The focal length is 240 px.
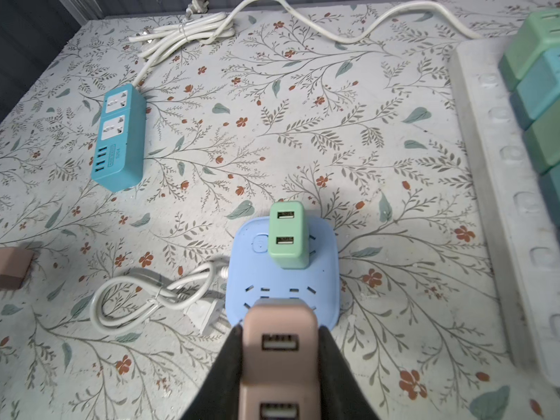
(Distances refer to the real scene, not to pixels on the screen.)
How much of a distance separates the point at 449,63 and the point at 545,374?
11.39 inches

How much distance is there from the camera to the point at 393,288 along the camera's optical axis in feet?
0.683

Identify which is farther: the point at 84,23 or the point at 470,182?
the point at 84,23

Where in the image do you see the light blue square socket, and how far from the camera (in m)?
[248, 277], 0.209 m

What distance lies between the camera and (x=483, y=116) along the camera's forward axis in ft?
0.716

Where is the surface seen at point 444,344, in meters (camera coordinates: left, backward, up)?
(-0.129, -0.186, -0.098)

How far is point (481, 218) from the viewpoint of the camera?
8.28 inches

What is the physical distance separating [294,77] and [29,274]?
42.2cm

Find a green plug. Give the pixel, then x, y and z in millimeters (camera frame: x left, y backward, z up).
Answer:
(287,236), at (-5, -168, -18)

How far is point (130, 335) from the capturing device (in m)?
0.243

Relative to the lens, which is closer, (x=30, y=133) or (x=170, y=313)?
(x=170, y=313)

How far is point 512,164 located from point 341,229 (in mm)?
151

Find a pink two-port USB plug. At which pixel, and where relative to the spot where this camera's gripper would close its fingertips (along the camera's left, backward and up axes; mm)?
(280, 349), offset (-1, 15, 4)

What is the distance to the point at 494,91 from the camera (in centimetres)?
22.5

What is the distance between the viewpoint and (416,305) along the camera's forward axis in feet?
0.655

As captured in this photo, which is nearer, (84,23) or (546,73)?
(546,73)

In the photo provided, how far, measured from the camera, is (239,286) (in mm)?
208

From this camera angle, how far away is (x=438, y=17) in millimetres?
318

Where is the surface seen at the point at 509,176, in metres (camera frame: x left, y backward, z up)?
(-0.190, -0.193, 0.026)

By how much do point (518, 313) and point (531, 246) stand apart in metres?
0.047
